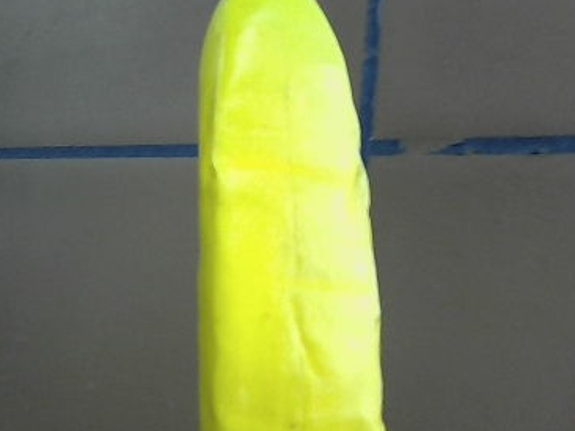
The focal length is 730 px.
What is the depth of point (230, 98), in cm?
13.6
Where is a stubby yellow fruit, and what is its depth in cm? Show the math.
Pixel: (291, 423)
Edge pixels: (202, 256), (372, 251)
Apparent size = √((372 - 202)² + (256 - 251)²) = 170 px
Real size ≈ 3.1 cm
Distance = focal length · real size / apparent size = 730 · 3.1 / 170 = 13.3 cm
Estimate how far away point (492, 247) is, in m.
0.385
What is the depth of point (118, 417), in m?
0.486
